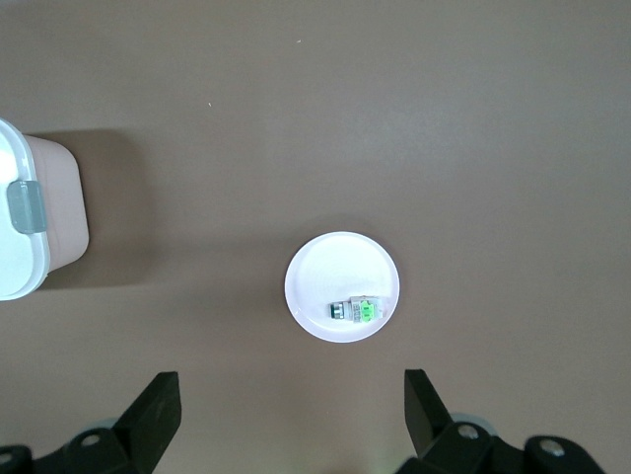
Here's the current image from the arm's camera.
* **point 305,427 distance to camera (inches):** 26.5
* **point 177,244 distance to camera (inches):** 24.8
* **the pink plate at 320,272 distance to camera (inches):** 24.5
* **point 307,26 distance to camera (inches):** 22.5
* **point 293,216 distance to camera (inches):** 24.3
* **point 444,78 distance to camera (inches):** 22.7
